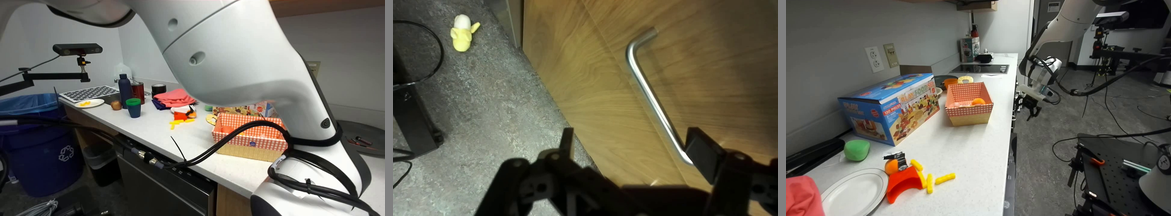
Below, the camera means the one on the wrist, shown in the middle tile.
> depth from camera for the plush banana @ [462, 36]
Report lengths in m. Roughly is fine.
0.72 m
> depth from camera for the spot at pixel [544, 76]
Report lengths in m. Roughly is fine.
0.64 m
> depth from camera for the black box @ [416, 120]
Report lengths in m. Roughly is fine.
0.65 m
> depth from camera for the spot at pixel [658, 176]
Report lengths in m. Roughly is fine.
0.35 m
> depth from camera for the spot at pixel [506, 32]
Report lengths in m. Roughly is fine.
0.79 m
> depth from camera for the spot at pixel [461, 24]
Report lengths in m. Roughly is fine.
0.72 m
